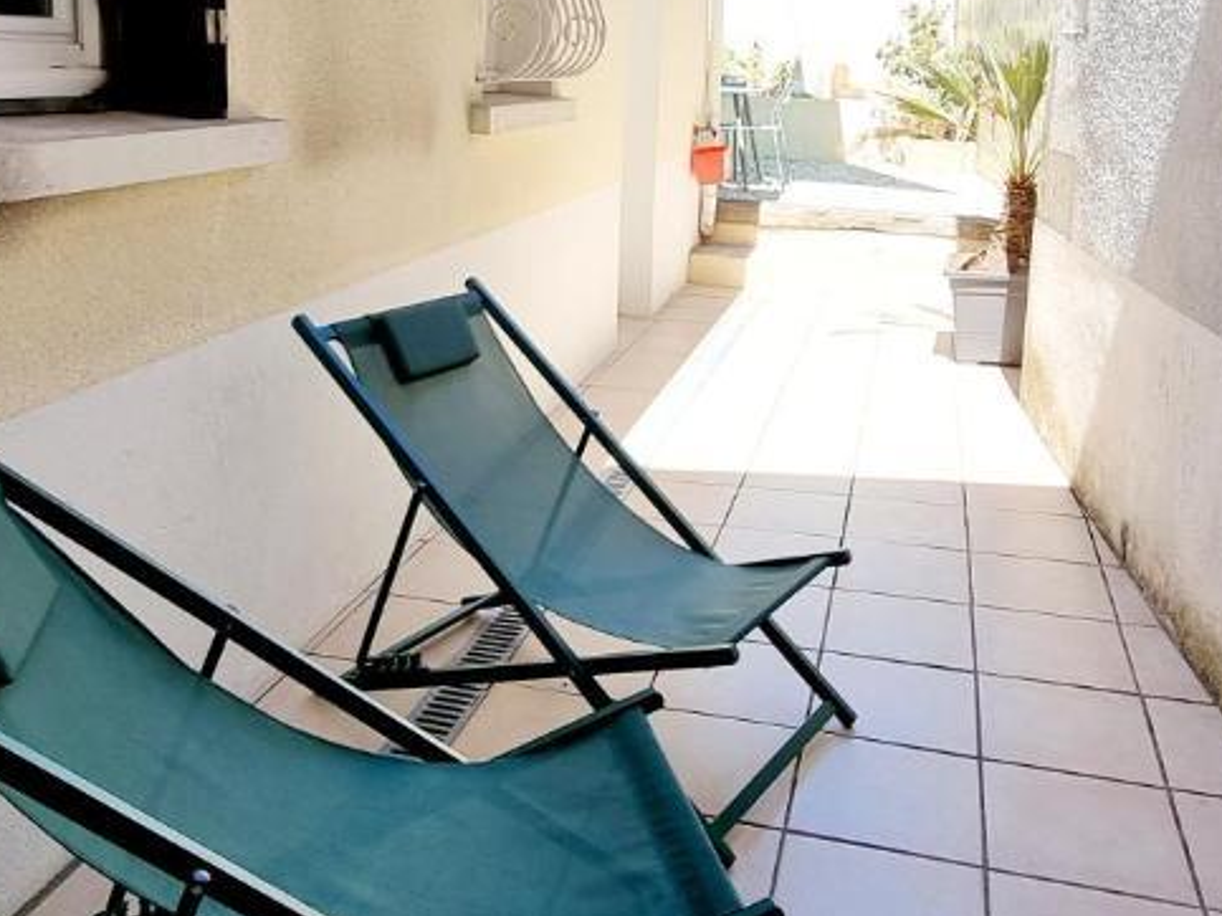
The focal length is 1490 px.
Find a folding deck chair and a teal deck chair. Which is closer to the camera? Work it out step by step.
Folding deck chair: at (550, 519), depth ≈ 248.3 cm
Teal deck chair: at (269, 874), depth ≈ 156.0 cm
Comparison: 156.0 < 248.3
Closer: teal deck chair
